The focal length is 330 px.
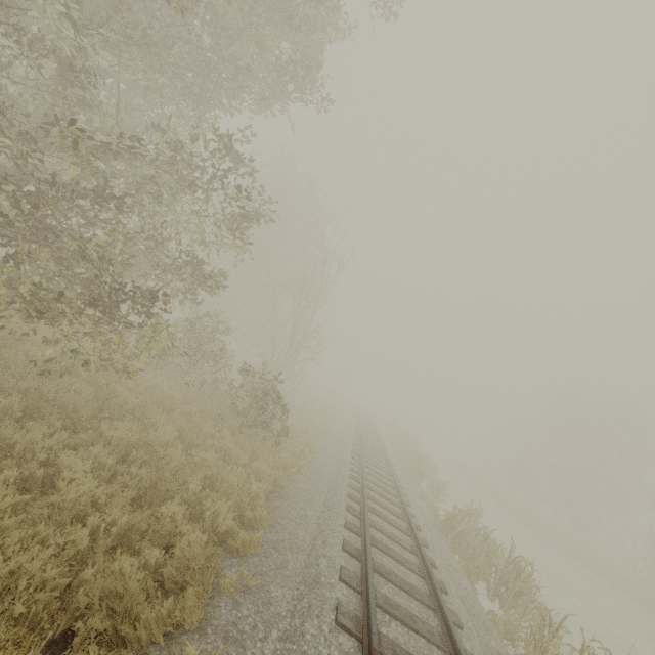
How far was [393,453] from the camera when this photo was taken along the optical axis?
23375 mm

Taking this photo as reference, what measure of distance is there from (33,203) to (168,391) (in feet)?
19.5

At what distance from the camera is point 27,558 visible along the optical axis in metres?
3.32

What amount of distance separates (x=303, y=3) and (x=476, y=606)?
1501cm

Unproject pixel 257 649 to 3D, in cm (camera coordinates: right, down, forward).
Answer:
(-78, 357, 364)

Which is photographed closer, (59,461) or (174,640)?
(174,640)

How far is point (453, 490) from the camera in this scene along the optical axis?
2738 cm

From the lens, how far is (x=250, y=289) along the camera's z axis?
24969 millimetres

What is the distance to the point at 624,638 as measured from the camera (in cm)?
1445

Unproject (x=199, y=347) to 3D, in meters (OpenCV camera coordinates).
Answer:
(-5.15, 0.80, 13.14)

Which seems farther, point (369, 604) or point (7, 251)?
point (7, 251)

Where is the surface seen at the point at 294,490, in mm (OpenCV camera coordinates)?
(-841, 4128, 8281)

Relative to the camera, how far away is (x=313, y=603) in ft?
15.2

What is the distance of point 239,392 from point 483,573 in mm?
9945

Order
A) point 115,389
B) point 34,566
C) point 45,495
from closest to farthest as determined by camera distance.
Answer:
point 34,566, point 45,495, point 115,389

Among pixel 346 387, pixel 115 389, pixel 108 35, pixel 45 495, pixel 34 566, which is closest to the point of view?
pixel 34 566

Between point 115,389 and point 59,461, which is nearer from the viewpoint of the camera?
point 59,461

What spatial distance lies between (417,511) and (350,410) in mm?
23762

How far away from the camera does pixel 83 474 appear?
4.82m
